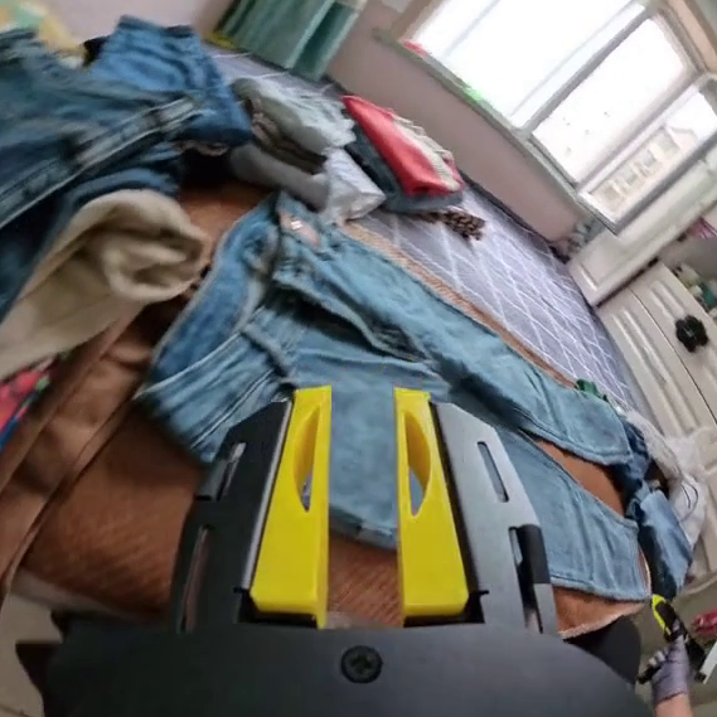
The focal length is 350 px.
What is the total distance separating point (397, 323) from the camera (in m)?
0.750

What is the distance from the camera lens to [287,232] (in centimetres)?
73.0

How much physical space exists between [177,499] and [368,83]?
3.582 metres

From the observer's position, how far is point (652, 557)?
105.2cm

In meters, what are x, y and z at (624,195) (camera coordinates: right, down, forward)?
(2.821, -1.814, 2.961)

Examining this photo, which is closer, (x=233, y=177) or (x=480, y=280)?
(x=233, y=177)

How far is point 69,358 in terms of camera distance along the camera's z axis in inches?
12.01

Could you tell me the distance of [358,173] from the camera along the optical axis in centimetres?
116.7

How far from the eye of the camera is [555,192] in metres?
3.325

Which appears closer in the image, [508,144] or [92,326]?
[92,326]

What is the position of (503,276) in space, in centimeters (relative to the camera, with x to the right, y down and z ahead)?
(83.8, -48.7, 194.3)

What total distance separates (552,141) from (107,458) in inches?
182.83

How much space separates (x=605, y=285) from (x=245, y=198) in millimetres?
3451

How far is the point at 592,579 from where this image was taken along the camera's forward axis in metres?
0.732

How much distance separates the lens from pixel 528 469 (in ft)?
2.754

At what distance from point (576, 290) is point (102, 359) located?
149.63 inches

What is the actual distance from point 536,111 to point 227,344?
13.848 feet

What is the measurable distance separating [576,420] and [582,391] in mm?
303

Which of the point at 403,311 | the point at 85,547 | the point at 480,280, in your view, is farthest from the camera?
the point at 480,280

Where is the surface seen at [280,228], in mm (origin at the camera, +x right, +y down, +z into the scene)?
(-167, -280, 729)

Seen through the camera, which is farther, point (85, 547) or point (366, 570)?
point (366, 570)

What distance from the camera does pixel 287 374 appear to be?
1.691ft

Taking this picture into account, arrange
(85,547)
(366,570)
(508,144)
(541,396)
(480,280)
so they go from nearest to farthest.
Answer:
(85,547) < (366,570) < (541,396) < (480,280) < (508,144)
